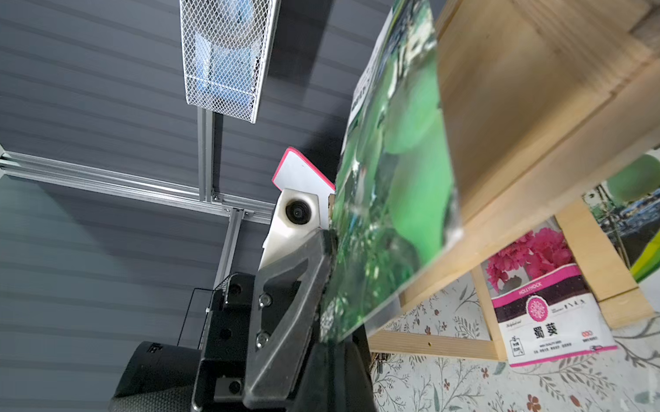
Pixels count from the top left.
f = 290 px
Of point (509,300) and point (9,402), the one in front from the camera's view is point (509,300).
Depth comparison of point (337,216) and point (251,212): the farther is point (251,212).
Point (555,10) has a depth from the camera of thirteen centimetres.
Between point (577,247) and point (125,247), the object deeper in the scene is point (125,247).
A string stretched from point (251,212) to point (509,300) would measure sixty-nine centimetres.
